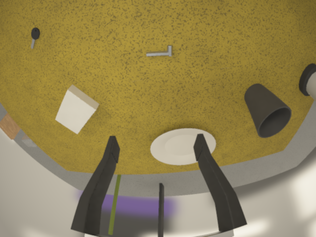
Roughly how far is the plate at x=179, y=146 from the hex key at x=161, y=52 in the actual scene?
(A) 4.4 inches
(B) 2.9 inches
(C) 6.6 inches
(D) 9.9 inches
D

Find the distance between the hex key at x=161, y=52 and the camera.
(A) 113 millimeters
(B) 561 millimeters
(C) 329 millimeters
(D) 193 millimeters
D

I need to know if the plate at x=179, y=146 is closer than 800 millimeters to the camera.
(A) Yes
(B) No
A

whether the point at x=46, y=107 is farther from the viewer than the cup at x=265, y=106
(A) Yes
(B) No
A

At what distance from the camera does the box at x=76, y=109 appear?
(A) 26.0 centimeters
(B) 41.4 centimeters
A

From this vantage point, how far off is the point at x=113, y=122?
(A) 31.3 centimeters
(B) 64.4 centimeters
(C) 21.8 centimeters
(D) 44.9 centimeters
A

